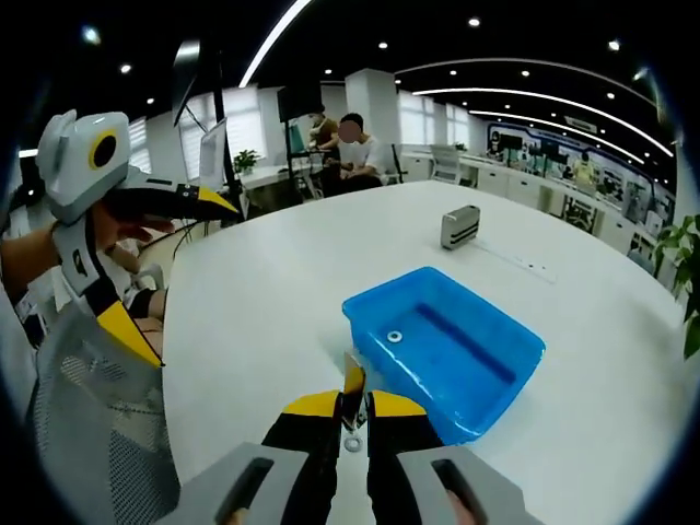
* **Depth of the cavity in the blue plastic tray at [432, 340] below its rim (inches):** 1.9 inches
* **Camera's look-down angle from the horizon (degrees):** 30 degrees
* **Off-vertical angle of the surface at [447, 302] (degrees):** 6 degrees
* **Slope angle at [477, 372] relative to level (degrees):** 2 degrees
